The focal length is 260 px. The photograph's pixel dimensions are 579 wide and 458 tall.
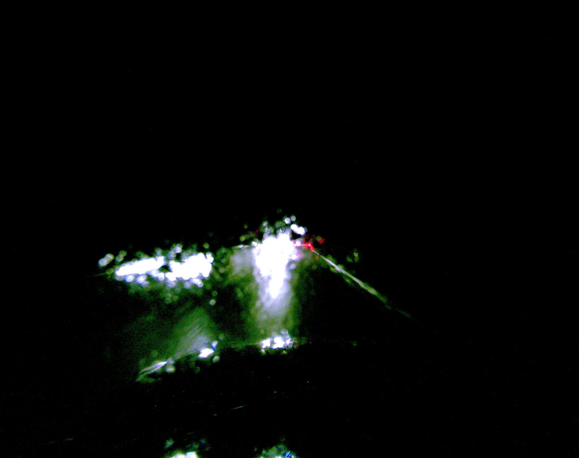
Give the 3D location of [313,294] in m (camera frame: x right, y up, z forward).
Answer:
(0.65, -1.78, 7.18)

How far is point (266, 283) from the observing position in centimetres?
931

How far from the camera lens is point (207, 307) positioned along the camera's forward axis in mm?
6046

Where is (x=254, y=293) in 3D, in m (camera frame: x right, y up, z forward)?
(-1.01, -1.80, 7.48)

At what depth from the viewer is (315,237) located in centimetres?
2725

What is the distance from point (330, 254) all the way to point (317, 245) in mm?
6378

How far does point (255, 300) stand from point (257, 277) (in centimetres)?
392

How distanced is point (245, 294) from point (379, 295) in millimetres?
3641

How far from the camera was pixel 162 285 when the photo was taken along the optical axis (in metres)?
7.87

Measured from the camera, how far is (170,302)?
7.60 m

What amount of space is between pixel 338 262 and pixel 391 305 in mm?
9486

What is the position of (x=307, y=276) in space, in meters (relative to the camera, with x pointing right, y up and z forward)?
(0.75, -1.91, 10.71)

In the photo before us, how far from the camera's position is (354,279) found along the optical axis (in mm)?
9829

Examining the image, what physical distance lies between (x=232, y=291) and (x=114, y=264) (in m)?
5.31

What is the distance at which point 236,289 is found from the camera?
26.3 ft

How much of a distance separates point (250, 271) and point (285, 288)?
4837 mm

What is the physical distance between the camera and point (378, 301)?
636 cm

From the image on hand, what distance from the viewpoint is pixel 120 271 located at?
32.8ft
